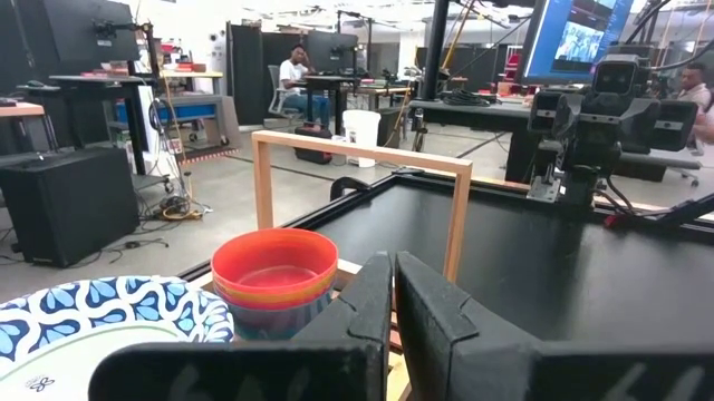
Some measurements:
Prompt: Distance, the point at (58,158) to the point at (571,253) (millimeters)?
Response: roughly 2712 millimeters

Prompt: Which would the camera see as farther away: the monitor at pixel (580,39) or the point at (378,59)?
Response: the point at (378,59)

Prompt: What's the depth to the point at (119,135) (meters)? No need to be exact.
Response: roughly 3.13 meters

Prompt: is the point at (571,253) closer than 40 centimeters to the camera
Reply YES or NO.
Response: NO

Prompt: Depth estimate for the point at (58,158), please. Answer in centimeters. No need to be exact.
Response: roughly 216 centimeters

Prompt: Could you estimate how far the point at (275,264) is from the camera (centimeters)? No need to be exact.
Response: roughly 40 centimeters

